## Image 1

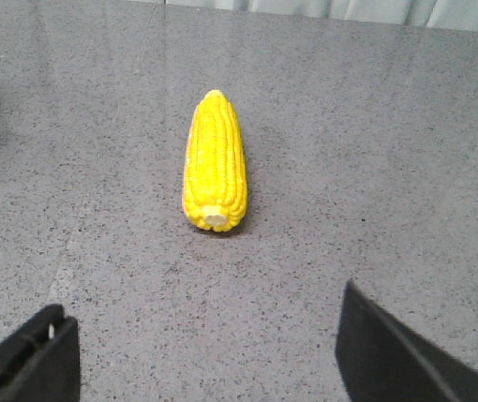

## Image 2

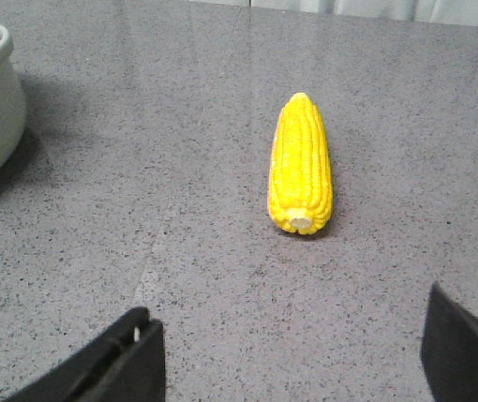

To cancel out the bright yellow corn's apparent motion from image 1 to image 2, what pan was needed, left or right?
right
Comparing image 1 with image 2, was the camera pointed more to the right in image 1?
yes
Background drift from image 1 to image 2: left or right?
right
